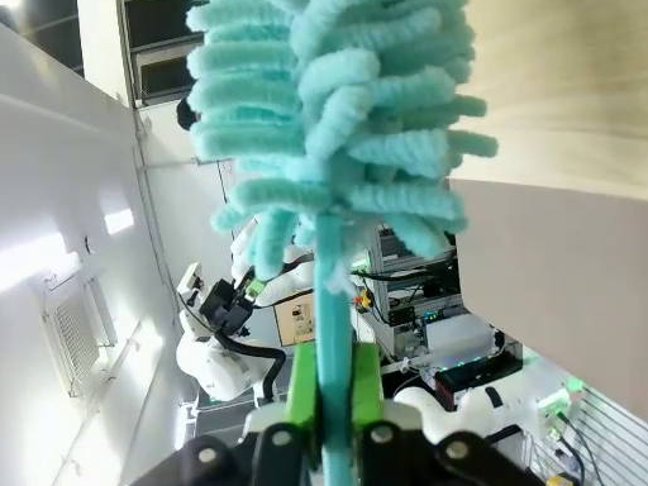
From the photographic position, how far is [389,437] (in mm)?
102

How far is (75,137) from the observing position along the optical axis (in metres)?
3.642

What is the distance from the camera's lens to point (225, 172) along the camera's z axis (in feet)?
20.429

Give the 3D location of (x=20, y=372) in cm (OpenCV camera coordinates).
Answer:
(-158.4, 65.9, 195.4)

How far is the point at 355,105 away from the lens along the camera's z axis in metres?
0.092

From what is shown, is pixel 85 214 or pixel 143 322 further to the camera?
pixel 143 322

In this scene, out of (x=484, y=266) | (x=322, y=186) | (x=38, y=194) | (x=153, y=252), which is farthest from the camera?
(x=153, y=252)

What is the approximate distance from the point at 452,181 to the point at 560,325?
0.438 meters

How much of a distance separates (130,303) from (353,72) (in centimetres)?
461.5

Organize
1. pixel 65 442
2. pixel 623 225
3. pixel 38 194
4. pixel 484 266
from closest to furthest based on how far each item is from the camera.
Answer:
1. pixel 623 225
2. pixel 484 266
3. pixel 65 442
4. pixel 38 194

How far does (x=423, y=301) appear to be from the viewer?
2529mm

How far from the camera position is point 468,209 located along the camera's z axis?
98.5 centimetres

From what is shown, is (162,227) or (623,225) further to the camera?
(162,227)

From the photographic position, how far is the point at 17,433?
5.689 ft

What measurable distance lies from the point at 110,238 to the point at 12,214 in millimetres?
1853

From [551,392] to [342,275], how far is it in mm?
1001

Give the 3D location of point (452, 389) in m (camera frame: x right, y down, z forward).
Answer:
(0.701, 0.790, 2.337)

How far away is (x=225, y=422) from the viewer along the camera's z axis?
16.903 feet

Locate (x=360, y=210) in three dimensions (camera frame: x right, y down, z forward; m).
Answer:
(0.008, -0.008, 0.107)

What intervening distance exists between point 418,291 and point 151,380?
3.016 m

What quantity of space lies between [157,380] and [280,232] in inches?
193.45

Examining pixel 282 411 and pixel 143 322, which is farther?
pixel 143 322

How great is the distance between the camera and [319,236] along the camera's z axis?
0.110 meters
